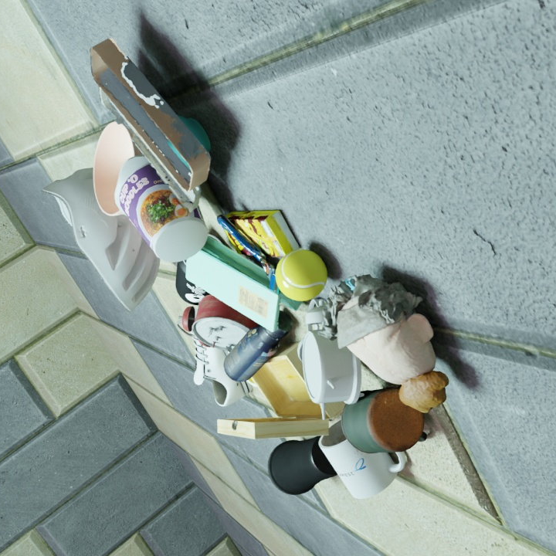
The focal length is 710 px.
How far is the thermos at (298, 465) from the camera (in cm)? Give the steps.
Opposite edges: (270, 478), (324, 453)
Physical size across the line of sight ≈ 11.0 cm
Size in the image = √((324 - 270)² + (478 - 453)²) = 60 px
Depth = focal length · physical size / size in the image = 710 · 11.0 / 60 = 130.2 cm
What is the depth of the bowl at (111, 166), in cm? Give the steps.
Opposite edges: (124, 125), (101, 210)
Physical size across the line of sight ≈ 14.1 cm
Size in the image = √((124 - 101)² + (210 - 125)²) = 88 px
Depth = focal length · physical size / size in the image = 710 · 14.1 / 88 = 113.8 cm
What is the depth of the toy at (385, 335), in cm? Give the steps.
Opposite edges: (319, 295), (445, 398)
Physical size across the line of sight ≈ 18.2 cm
Size in the image = √((445 - 319)² + (398 - 295)²) = 163 px
Depth = focal length · physical size / size in the image = 710 · 18.2 / 163 = 79.3 cm
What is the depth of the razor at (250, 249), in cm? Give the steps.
Opposite edges: (219, 215), (278, 290)
Physical size across the line of sight ≈ 13.2 cm
Size in the image = √((278 - 219)² + (290 - 215)²) = 95 px
Depth = focal length · physical size / size in the image = 710 · 13.2 / 95 = 98.7 cm
